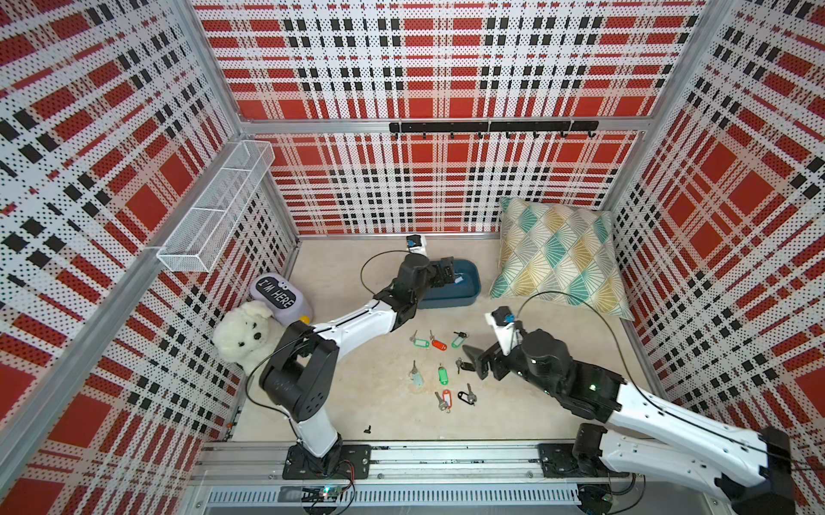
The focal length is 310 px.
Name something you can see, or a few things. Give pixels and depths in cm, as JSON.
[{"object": "key with flat green tag", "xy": [422, 343], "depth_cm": 94.9}, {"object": "white wire mesh shelf", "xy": [198, 242], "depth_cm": 70.1}, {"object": "patterned green yellow pillow", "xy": [539, 255], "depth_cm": 96.8}]
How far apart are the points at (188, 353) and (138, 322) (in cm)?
15.8
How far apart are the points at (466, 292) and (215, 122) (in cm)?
88.2
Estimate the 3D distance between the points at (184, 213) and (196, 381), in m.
0.400
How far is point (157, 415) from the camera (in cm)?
64.8
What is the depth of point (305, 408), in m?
0.461
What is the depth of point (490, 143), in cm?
99.1
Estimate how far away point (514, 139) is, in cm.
97.8
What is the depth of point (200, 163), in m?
0.781
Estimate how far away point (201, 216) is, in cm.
73.1
